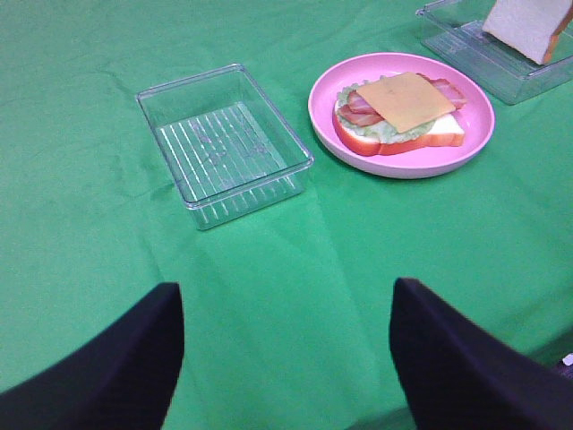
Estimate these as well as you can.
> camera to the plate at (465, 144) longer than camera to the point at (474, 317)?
Yep.
